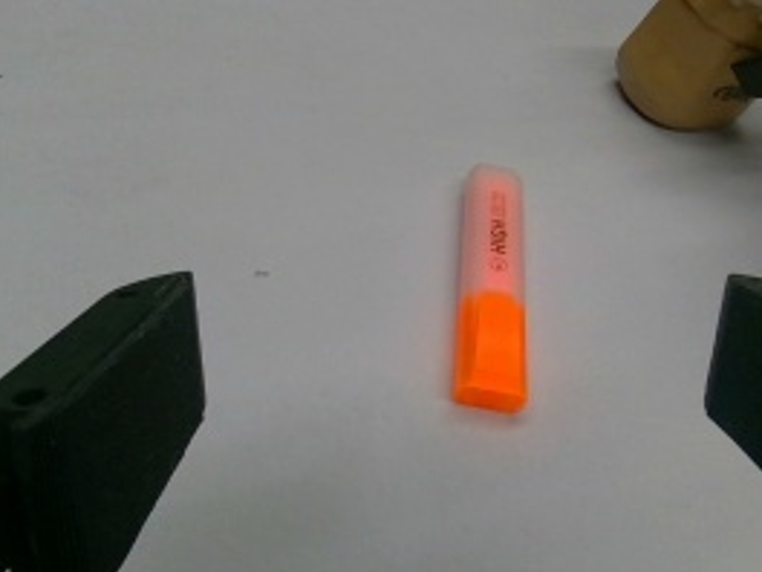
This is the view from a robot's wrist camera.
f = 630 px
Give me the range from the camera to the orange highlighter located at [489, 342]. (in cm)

21.3 centimetres.

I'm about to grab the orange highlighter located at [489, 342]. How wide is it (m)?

0.024 metres.

